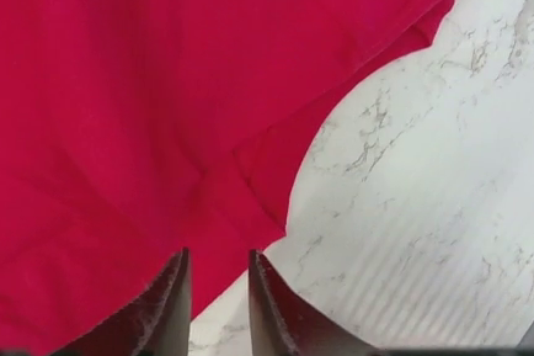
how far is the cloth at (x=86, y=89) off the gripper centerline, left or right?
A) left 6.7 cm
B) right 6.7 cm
A
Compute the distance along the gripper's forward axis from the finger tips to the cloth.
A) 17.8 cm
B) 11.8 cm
B
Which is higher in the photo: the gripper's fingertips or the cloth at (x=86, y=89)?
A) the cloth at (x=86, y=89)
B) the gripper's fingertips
A
